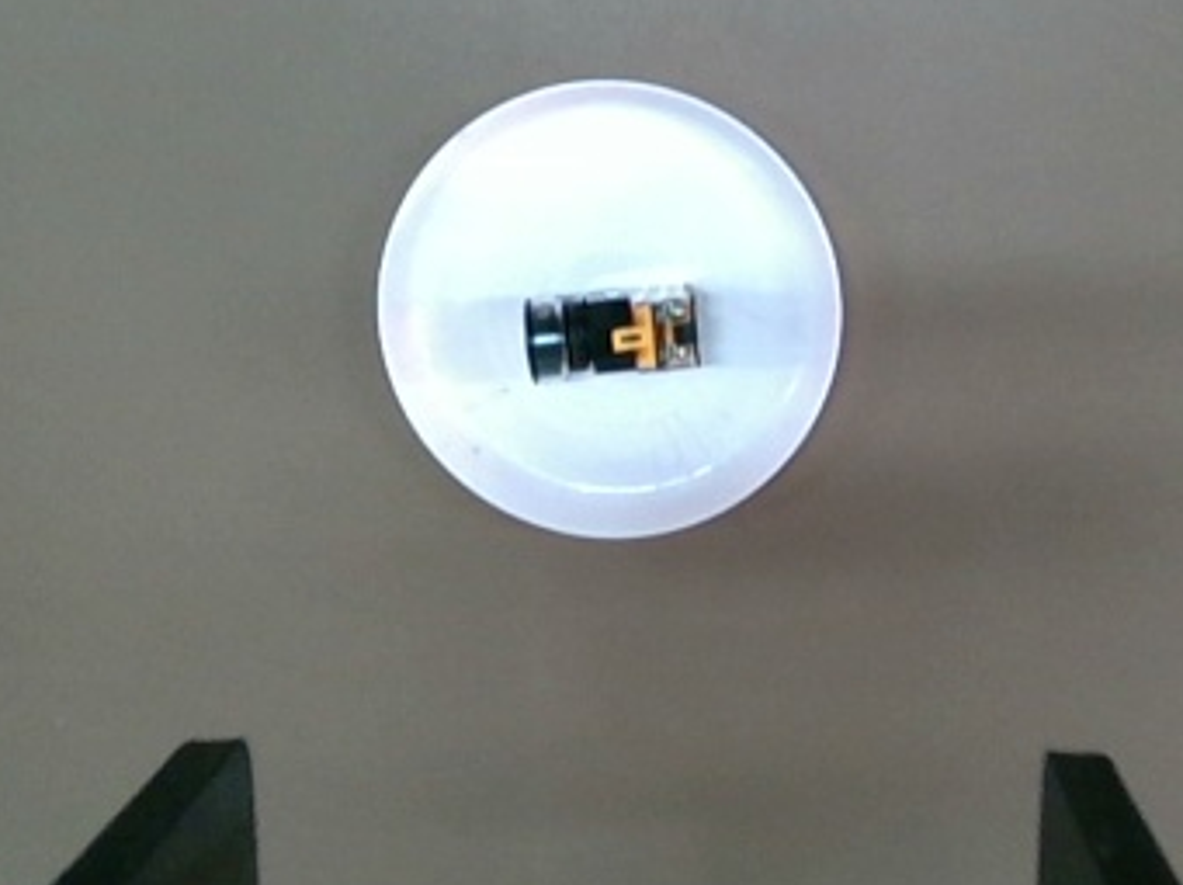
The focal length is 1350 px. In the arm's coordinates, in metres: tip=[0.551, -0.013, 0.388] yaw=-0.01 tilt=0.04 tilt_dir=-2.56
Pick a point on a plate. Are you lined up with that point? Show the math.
Plate: pixel (619, 466)
Going straight down, the gripper lands at: (745, 311)
Offset right in the picture: about -0.053 m
Offset up in the picture: about -0.066 m
Picture right, in the arm's axes = (cos(yaw), sin(yaw)) = (cos(-0.01), sin(-0.01)) = (1.000, -0.010)
Picture up, in the arm's axes = (-sin(yaw), cos(yaw)) = (0.010, 1.000)
Move = offset right * picture right + offset up * picture up = -0.053 * (1.000, -0.010) + (-0.066) * (0.010, 1.000) = (-0.054, -0.065) m
Target = tip + move = (0.551, -0.013) + (-0.054, -0.065) = (0.497, -0.078) m
Distance to move = sqrt((-0.054)^2 + (-0.065)^2) = 0.085 m
Lined up (within 0.02 m)? 0.085 >= 0.02, so no
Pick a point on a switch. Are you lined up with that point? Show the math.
Switch: pixel (619, 338)
Going straight down, the gripper lands at: (745, 311)
Offset right in the picture: about -0.048 m
Offset up in the picture: about -0.005 m
Picture right, in the arm's axes = (cos(yaw), sin(yaw)) = (cos(-0.01), sin(-0.01)) = (1.000, -0.010)
Picture up, in the arm's axes = (-sin(yaw), cos(yaw)) = (0.010, 1.000)
Move = offset right * picture right + offset up * picture up = -0.048 * (1.000, -0.010) + (-0.005) * (0.010, 1.000) = (-0.048, -0.005) m
Target = tip + move = (0.551, -0.013) + (-0.048, -0.005) = (0.503, -0.018) m
Distance to move = sqrt((-0.048)^2 + (-0.005)^2) = 0.048 m
Lined up (within 0.02 m)? 0.048 >= 0.02, so no
